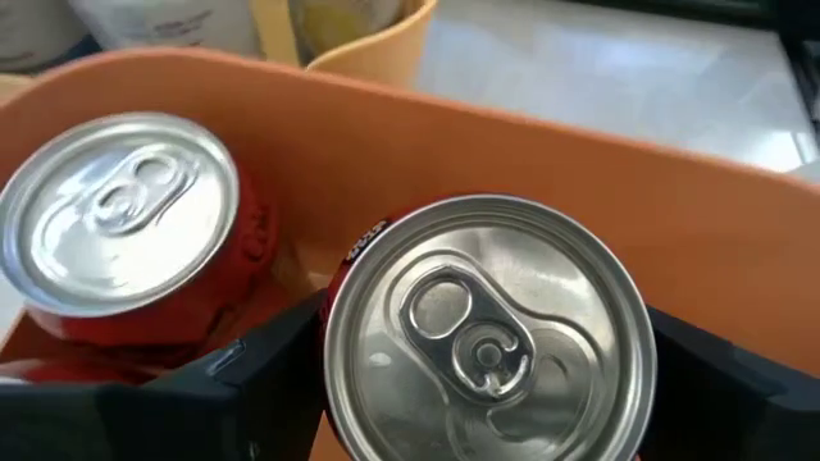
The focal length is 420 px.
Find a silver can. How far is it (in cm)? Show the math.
Pixel: (491, 341)
Edges: (327, 327), (650, 327)
Apparent size = 650 - 327 = 323 px
Actual size ≈ 5.7 cm
Depth = focal length × actual size / apparent size = 420 × 5.7 / 323 = 7.4 cm
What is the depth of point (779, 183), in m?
0.137
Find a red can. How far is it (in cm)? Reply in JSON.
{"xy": [137, 237], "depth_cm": 10.4}
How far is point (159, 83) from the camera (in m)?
0.134
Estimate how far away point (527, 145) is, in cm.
14.3
